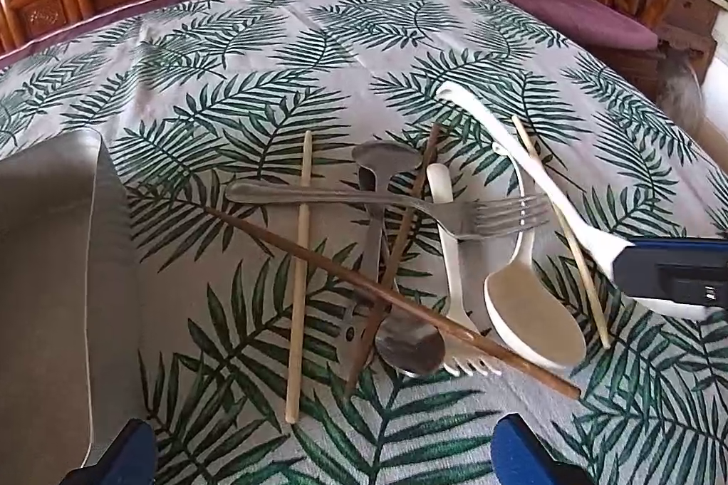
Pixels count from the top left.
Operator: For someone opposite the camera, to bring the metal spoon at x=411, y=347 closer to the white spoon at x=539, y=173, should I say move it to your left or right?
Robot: left
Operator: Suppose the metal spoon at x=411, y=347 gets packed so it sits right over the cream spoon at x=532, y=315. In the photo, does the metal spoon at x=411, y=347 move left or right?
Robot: right
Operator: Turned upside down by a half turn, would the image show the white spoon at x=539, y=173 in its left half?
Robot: yes
